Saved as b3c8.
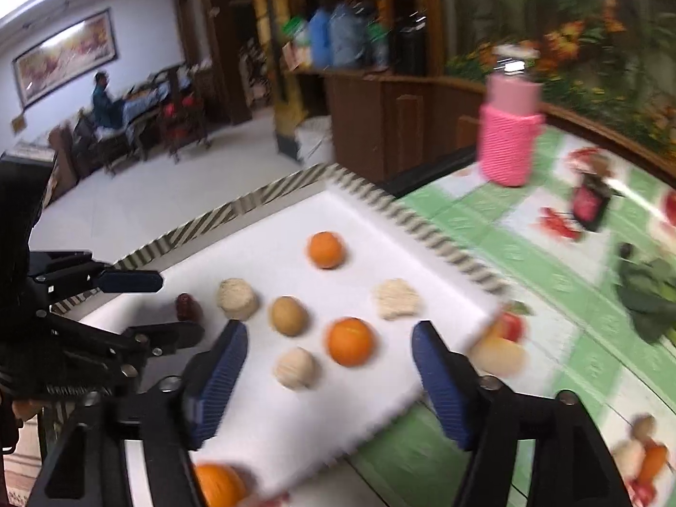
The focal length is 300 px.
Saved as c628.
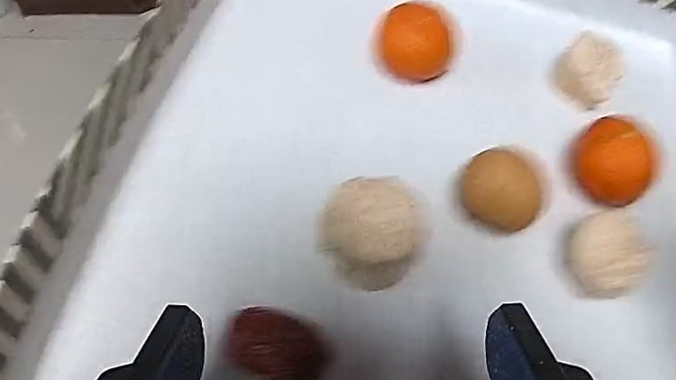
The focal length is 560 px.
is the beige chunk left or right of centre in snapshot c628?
Right.

